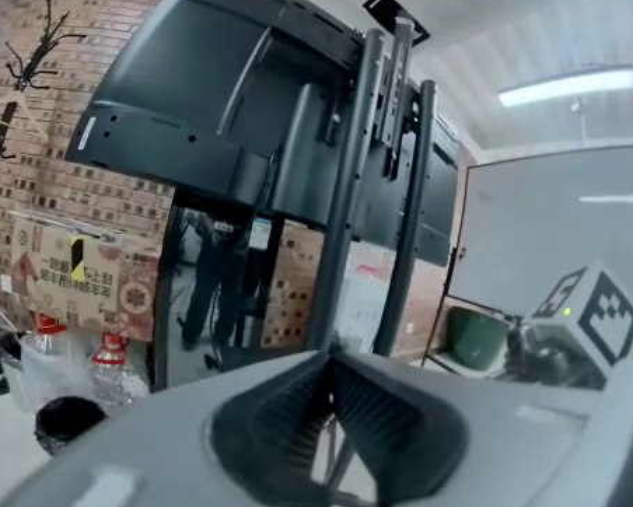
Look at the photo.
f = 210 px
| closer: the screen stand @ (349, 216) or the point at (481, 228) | The screen stand @ (349, 216). |
